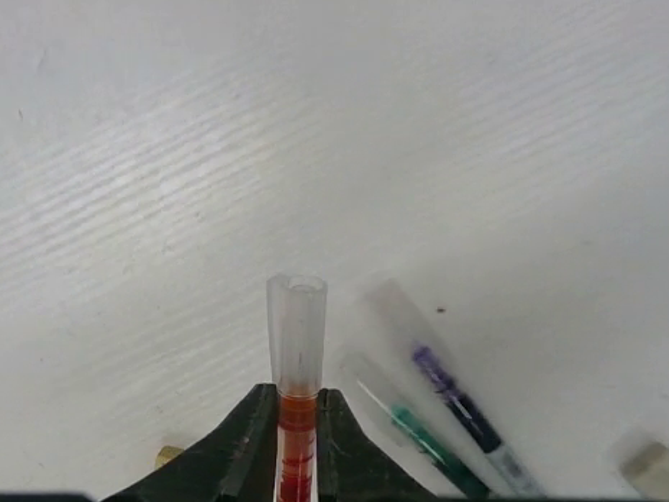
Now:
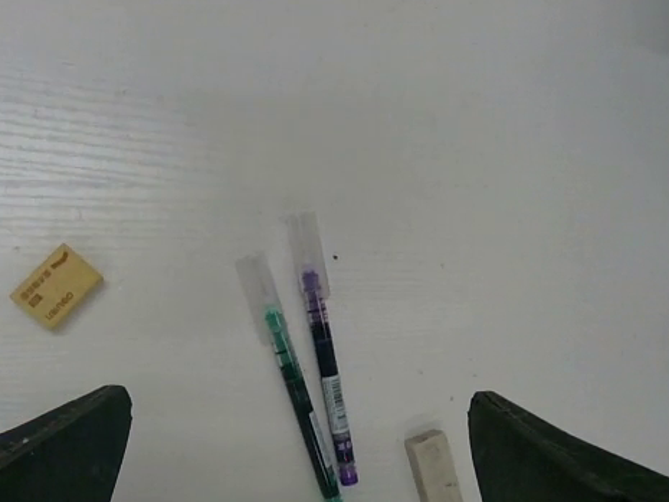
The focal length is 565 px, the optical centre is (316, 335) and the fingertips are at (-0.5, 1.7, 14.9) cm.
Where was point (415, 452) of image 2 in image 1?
[640, 488]
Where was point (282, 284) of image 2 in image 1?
[394, 374]
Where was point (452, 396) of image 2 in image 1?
[662, 393]
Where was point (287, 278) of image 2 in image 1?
[396, 366]
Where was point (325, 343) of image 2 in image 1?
[472, 420]
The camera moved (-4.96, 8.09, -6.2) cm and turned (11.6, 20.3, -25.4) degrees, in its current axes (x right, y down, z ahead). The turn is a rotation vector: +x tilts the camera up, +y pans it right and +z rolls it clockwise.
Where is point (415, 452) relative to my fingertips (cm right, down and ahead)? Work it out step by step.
In image 1: (640, 488)
Lens distortion: small
Without the rotation = (640, 488) rotated by (-11.6, -20.3, 25.4) degrees = (318, 677)
Parallax in y = 677 - 452 = 225 px
Pixels from centre = 677 - 335 = 342 px
Depth = (focal length · move down - pixels from centre · move ahead) / parallax = (565 · 8.09 - 342 · (-6.2)) / 225 = (4570.85 - (-2120.4)) / 225 = 6691.25 / 225 = 29.7 cm
Right of the camera = (x - centre x) · depth / focal length = (415 - 316) · 29.7 / 565 = 5.2 cm
Down from the camera = (y - centre y) · depth / focal length = (452 - 335) · 29.7 / 565 = 6.2 cm
From the fingertips = (right, down, depth) - fingertips = (5.2, 6.2, 29.7) - (-0.5, 1.7, 14.9) = (5.7, 4.5, 14.8) cm
Would the fingertips close on that exact spot? no
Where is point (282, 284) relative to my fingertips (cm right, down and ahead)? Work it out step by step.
In image 1: (394, 374)
Lens distortion: small
Without the rotation = (394, 374) rotated by (-11.6, -20.3, 25.4) degrees = (144, 478)
Parallax in y = 478 - 284 = 194 px
Pixels from centre = 478 - 335 = 143 px
Depth = (focal length · move down - pixels from centre · move ahead) / parallax = (565 · 8.09 - 143 · (-6.2)) / 194 = (4570.85 - (-886.6)) / 194 = 5457.45 / 194 = 28.1 cm
Right of the camera = (x - centre x) · depth / focal length = (282 - 316) · 28.1 / 565 = -1.7 cm
Down from the camera = (y - centre y) · depth / focal length = (284 - 335) · 28.1 / 565 = -2.5 cm
From the fingertips = (right, down, depth) - fingertips = (-1.7, -2.5, 28.1) - (-0.5, 1.7, 14.9) = (-1.2, -4.2, 13.2) cm
Would the fingertips close on that exact spot? no
